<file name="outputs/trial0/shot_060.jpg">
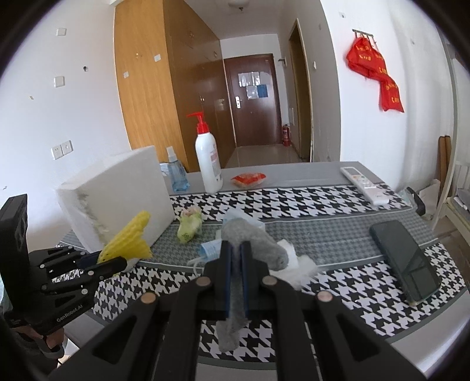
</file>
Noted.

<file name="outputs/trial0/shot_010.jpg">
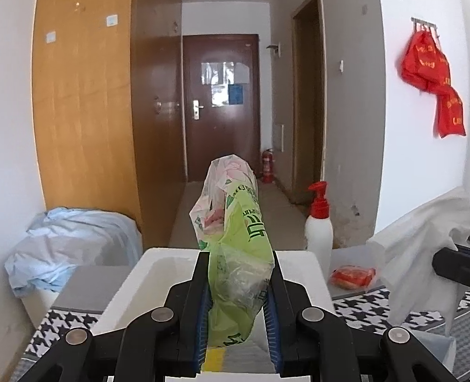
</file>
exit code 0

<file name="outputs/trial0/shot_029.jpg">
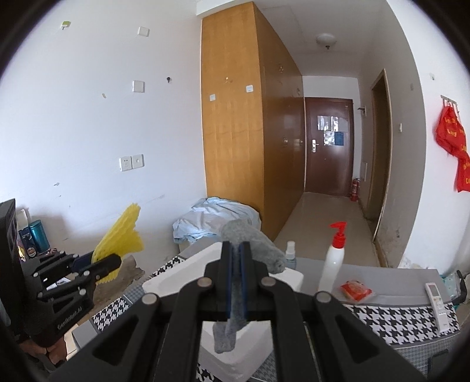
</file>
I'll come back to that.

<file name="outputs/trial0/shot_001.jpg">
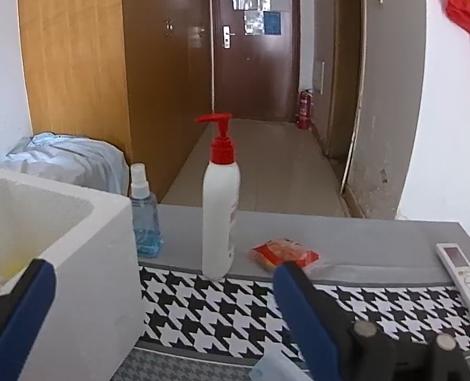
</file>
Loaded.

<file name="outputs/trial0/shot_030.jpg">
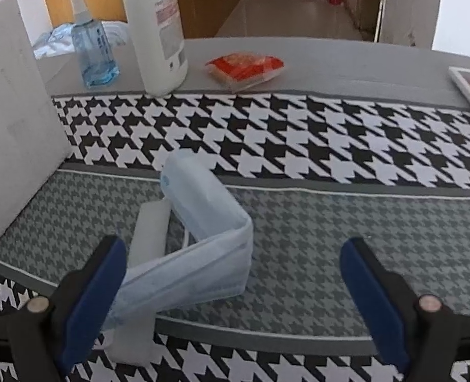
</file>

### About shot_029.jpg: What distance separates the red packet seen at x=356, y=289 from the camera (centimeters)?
32.8

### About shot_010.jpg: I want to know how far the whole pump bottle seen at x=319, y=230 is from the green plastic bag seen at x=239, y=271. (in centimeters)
33.0

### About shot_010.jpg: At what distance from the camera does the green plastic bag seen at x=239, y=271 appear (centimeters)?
9.2

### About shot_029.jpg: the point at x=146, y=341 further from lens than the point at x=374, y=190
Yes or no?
No

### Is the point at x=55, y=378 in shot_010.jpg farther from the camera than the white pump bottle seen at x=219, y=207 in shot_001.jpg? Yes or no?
No

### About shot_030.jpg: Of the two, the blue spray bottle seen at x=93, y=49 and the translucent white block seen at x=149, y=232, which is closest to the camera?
translucent white block

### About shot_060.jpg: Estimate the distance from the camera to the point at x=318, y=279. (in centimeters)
19.6

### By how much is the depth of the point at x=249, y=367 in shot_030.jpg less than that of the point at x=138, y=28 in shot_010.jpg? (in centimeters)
113.9

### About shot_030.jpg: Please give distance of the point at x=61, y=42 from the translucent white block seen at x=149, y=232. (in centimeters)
143.8

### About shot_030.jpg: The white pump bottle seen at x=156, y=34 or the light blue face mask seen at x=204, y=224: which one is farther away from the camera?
white pump bottle

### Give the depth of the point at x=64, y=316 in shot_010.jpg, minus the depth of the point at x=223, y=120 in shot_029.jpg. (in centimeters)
-104.7

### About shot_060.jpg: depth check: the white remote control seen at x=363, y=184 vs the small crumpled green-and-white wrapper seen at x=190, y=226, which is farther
white remote control

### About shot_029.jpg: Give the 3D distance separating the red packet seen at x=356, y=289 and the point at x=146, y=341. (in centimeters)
46.5

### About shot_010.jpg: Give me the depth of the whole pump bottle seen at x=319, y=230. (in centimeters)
39.8

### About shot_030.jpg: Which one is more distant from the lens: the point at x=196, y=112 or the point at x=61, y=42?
point at x=61, y=42

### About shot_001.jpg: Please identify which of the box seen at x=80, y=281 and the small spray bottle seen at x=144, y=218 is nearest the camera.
box

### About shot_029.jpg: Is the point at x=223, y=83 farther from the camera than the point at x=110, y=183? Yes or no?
Yes

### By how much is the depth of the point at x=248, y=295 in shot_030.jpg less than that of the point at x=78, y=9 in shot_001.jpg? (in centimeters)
96.3

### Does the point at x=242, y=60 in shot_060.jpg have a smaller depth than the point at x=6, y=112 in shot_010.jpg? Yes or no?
No

